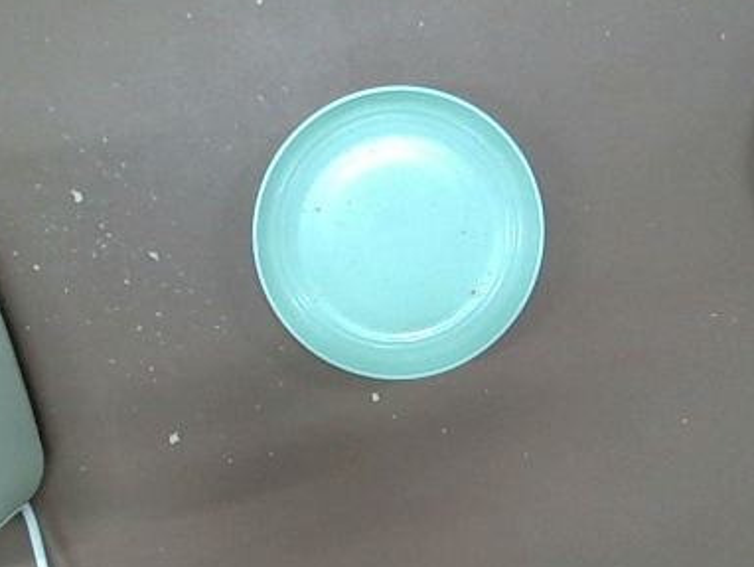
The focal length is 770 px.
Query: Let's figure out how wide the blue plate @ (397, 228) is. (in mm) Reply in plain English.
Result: The blue plate @ (397, 228) has a width of 198mm.
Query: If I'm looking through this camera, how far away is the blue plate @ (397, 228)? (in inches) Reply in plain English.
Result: The blue plate @ (397, 228) sits 21.1in from the camera.
